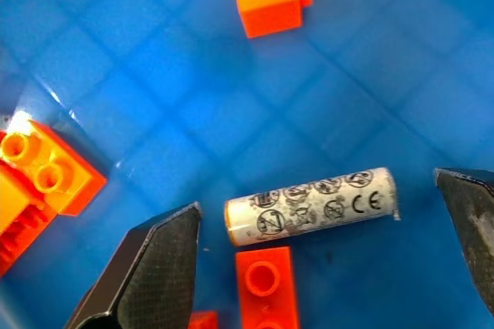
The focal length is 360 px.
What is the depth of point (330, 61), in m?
0.12
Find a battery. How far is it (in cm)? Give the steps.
Location: (312, 206)
Endpoints: (225, 221), (395, 192)
Span in pixels = √((395 − 225)² + (221 − 192)²) = 172 px
Actual span ≈ 4.9 cm
Distance from the camera = focal length × actual span / span in pixels = 360 × 4.9 / 172 = 10.3 cm
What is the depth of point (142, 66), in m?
0.13
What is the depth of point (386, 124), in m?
0.12
